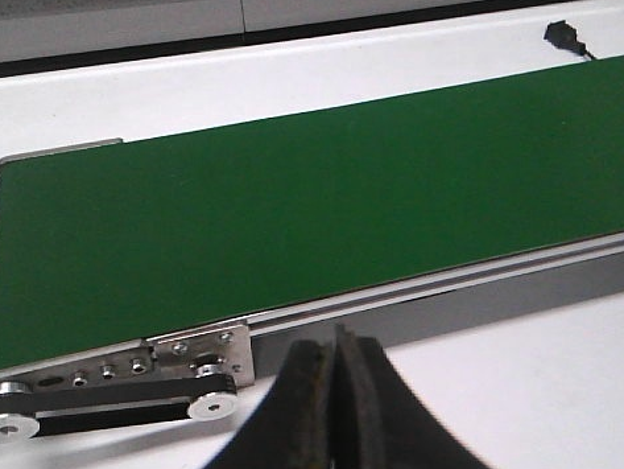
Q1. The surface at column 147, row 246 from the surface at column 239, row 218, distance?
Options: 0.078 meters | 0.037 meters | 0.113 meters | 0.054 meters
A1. 0.054 meters

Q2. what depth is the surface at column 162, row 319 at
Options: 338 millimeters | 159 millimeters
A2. 338 millimeters

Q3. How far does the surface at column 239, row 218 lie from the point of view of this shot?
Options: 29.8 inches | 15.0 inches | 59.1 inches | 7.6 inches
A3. 15.0 inches

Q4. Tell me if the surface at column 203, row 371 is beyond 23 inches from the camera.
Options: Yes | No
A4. No

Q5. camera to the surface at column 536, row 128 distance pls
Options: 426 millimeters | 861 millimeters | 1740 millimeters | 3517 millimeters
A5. 426 millimeters

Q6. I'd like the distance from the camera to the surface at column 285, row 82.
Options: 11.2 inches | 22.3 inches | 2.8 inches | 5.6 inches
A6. 22.3 inches

